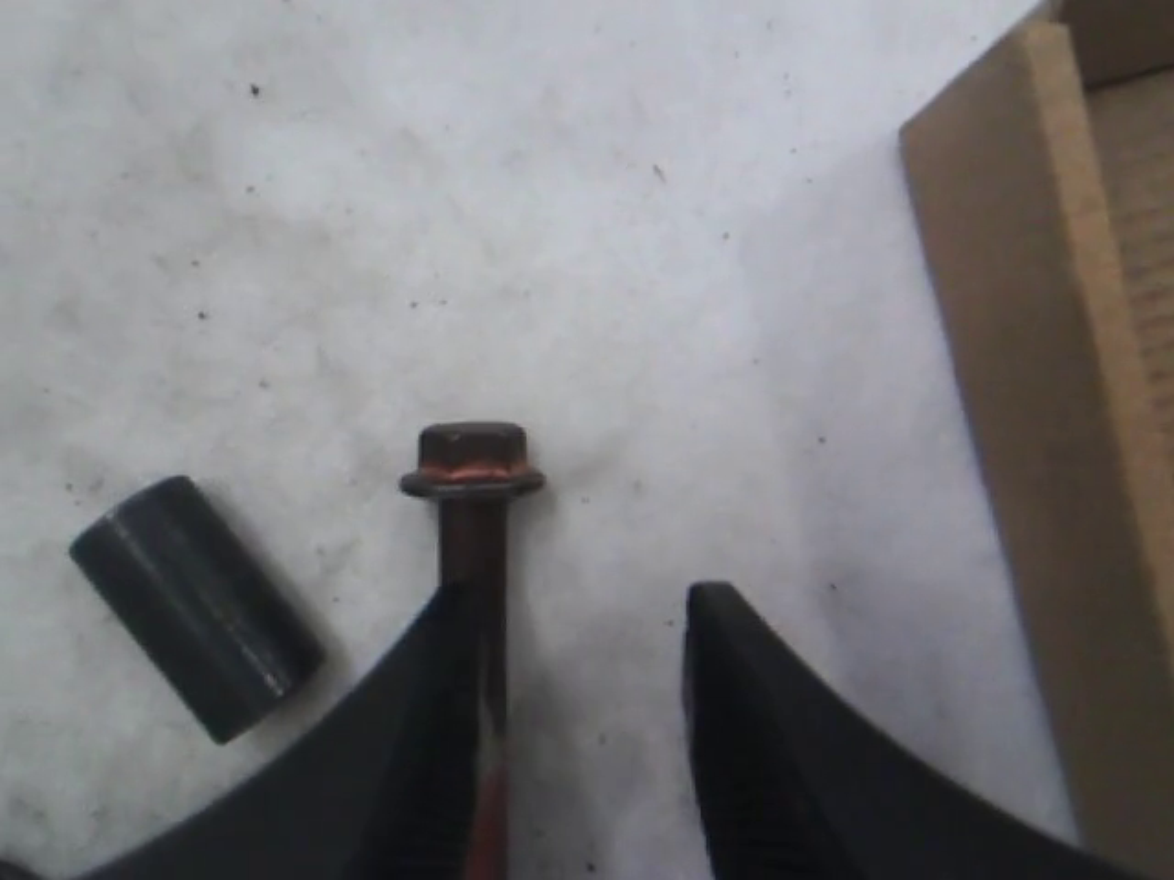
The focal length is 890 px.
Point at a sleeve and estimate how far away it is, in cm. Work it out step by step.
Location: (199, 605)
Edges: (120, 502), (278, 704)
Size in the image = sqrt((278 - 120)^2 + (704 - 502)^2) = 256 px
Physical size: about 3.4 cm
Distance = focal length * physical size / size in the image = 890 * 3.4 / 256 = 11.8 cm
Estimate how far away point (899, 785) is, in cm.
7.3
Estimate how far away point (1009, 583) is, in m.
0.14
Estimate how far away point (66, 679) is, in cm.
13.2
